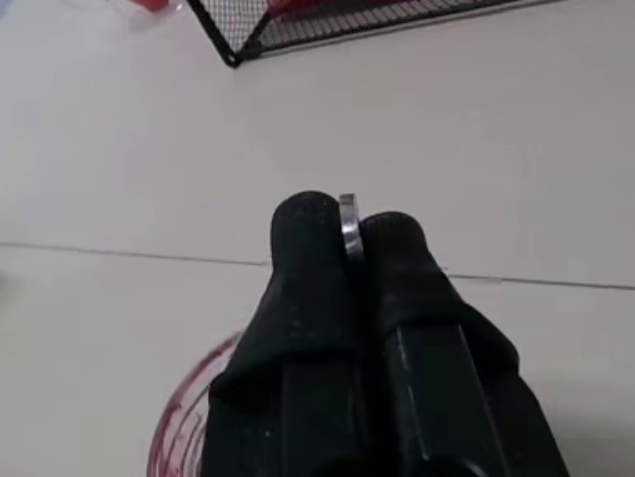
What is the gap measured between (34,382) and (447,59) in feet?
0.830

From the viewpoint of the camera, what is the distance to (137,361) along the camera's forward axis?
27.6 centimetres

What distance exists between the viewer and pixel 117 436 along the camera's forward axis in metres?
0.253

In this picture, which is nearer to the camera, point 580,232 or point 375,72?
point 580,232

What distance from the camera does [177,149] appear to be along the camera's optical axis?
384 millimetres

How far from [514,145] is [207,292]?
143 mm

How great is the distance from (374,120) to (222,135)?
0.098 meters

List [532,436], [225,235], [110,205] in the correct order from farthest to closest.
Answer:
[110,205] → [225,235] → [532,436]

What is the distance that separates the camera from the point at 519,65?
0.300m

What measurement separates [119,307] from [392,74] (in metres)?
0.182

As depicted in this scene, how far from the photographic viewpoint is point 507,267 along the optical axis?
0.230m

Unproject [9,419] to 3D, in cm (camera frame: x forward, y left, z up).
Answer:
(28.7, 13.7, -8.1)

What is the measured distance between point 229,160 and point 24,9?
58.5 centimetres

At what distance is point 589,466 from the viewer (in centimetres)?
17.8

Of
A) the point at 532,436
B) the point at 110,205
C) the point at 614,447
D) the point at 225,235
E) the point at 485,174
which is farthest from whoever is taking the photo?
the point at 110,205

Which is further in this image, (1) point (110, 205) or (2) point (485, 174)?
(1) point (110, 205)

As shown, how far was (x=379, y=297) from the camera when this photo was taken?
7.9cm

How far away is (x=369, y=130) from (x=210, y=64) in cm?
17.5

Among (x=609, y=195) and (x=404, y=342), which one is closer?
(x=404, y=342)

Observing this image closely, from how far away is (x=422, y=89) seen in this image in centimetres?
32.0

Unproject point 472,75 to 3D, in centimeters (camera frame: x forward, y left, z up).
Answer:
(31.1, -7.4, 7.8)

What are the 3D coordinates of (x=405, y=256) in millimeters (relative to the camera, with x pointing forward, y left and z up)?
(88, -12, -2)

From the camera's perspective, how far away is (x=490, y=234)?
0.243m
